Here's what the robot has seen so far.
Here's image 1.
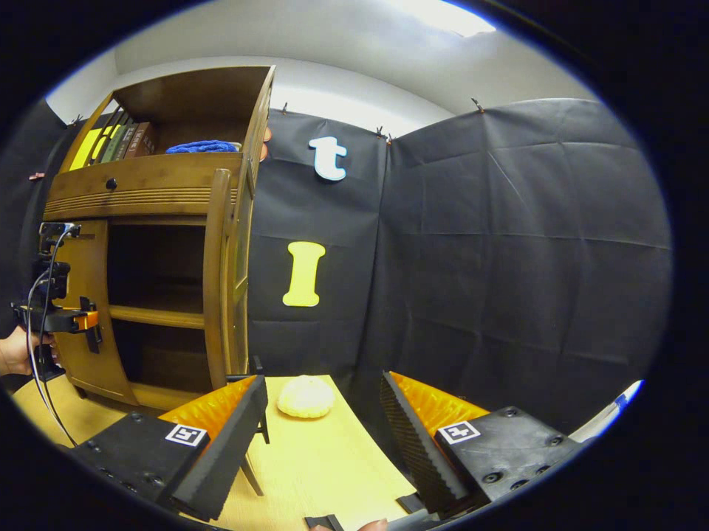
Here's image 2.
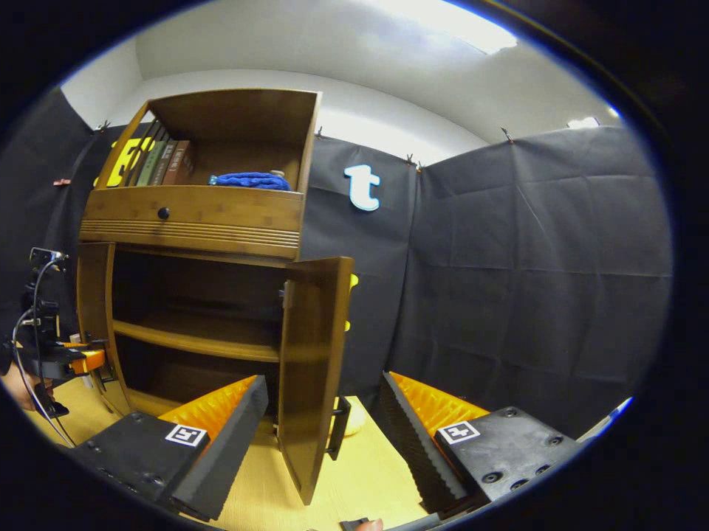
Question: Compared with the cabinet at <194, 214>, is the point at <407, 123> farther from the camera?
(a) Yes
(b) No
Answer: a

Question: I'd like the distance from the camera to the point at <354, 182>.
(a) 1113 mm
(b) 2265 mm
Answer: a

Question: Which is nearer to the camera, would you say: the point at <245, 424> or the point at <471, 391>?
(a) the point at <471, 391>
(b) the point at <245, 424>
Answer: b

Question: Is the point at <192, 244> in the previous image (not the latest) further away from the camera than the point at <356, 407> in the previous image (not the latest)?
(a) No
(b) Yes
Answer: a

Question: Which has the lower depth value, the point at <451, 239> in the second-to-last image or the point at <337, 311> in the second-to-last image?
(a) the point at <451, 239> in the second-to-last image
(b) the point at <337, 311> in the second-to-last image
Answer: a

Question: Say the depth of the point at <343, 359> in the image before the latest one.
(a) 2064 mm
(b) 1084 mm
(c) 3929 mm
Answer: b

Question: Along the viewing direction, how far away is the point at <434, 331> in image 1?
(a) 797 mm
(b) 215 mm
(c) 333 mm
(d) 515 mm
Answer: a

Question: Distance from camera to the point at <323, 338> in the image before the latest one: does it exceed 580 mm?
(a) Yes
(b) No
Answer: a

